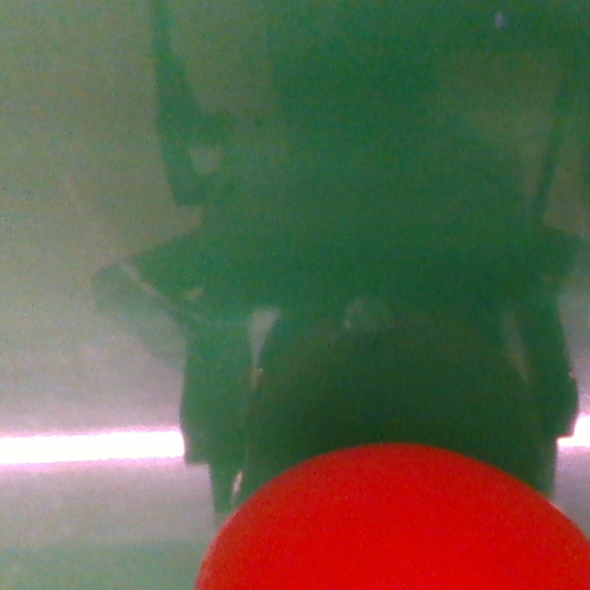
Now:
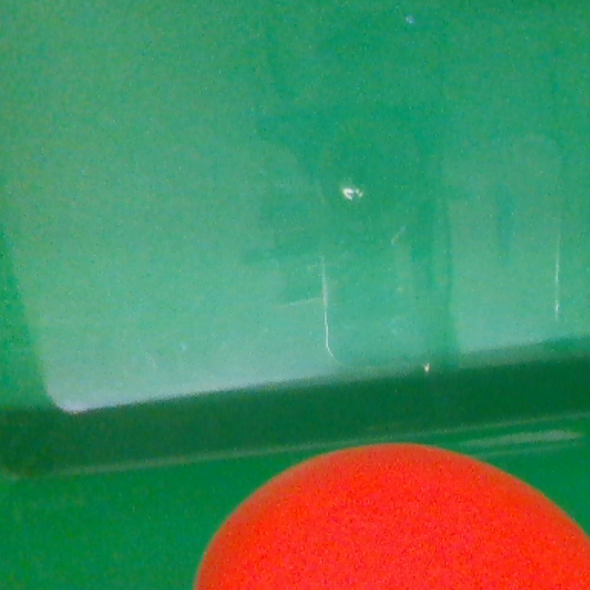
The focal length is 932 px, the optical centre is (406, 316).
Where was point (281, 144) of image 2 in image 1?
[190, 224]
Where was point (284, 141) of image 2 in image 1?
[197, 217]
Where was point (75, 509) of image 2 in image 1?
out of view
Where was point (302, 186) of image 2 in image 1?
[245, 321]
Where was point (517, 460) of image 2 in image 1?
out of view
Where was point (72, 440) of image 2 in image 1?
out of view
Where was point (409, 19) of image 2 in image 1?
out of view
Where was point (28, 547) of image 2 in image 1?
out of view
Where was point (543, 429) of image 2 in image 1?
out of view
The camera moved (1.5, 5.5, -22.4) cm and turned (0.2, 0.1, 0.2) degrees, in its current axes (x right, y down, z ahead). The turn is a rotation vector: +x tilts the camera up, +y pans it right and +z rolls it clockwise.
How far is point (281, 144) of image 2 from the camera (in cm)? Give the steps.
Same point in image 1: (190, 224)
Lens distortion: small
Corrected for the turn = (190, 224) rotated by (-0.2, -0.1, -0.2) degrees = (188, 228)
Parallax in x = 188 - 281 = -93 px
Pixels from centre = 188 - 406 = -218 px
Depth = (focal length * move right - pixels from centre * move ahead) / parallax = (932 * 1.5 - (-218) * (-22.4)) / (-93) = (1398 - 4883.2) / (-93) = -3485.2 / (-93) = 37.5 cm
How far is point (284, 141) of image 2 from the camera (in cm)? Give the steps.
Same point in image 1: (197, 217)
Lens distortion: small
Corrected for the turn = (197, 217) rotated by (-0.2, -0.1, -0.2) degrees = (195, 221)
Parallax in x = 195 - 284 = -89 px
Pixels from centre = 195 - 406 = -211 px
Depth = (focal length * move right - pixels from centre * move ahead) / parallax = (932 * 1.5 - (-211) * (-22.4)) / (-89) = (1398 - 4726.4) / (-89) = -3328.4 / (-89) = 37.4 cm
